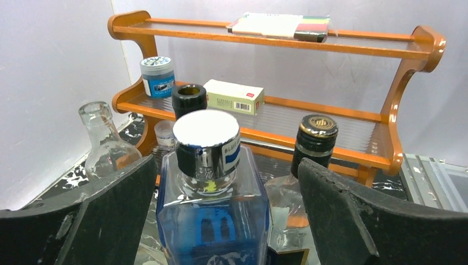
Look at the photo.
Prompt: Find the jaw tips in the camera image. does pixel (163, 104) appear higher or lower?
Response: In the camera image, pixel (163, 104) appears higher than the jaw tips.

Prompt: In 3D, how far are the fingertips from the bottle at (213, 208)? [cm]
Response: Distance from the claw tips to the bottle at (213, 208) is estimated at 3.4 cm.

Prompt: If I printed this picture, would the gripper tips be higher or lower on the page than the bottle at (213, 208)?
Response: In the picture, the gripper tips appear higher than the bottle at (213, 208).

